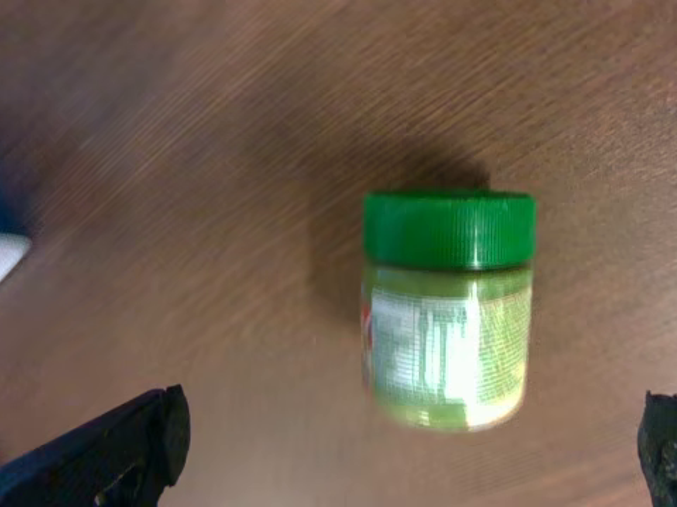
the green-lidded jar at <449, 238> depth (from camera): 5.9 in
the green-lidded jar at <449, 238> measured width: 2.4 in
